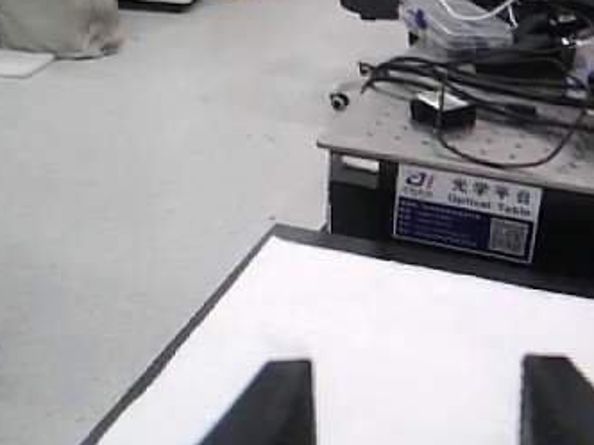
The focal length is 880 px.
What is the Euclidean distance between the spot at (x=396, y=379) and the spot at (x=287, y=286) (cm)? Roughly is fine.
12 cm.
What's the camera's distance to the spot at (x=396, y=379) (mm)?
536 mm.
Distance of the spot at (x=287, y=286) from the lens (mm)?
626 mm.
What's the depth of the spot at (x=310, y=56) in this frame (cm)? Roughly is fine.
369 cm.
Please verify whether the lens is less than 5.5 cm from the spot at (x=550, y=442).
No.
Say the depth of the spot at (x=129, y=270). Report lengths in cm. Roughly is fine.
216 cm.
